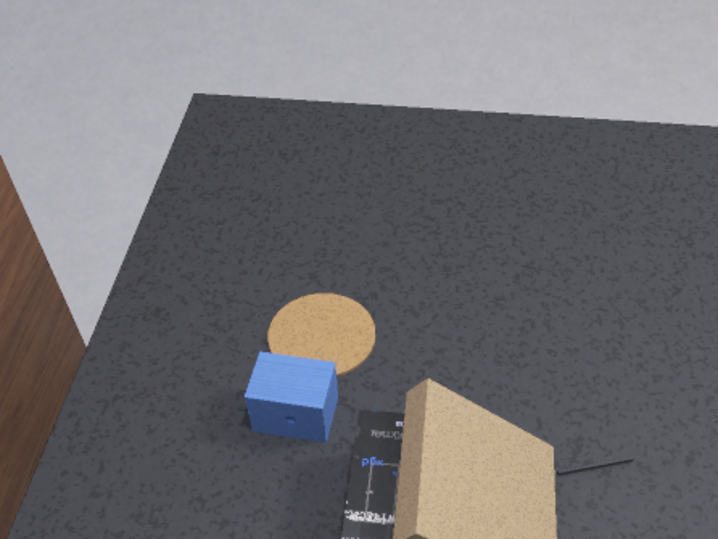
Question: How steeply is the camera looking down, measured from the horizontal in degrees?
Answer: 46

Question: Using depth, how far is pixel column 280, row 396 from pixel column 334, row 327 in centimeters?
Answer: 12.7

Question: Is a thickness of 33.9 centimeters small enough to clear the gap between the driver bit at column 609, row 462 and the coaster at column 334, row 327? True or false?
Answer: false

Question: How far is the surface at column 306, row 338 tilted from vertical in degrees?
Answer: 90

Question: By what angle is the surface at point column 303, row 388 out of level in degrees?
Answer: 0

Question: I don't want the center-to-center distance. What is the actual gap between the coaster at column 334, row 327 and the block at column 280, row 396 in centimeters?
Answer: 1.6

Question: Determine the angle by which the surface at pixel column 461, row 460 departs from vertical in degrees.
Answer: 52

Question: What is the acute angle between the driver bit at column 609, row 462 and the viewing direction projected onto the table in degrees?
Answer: 81

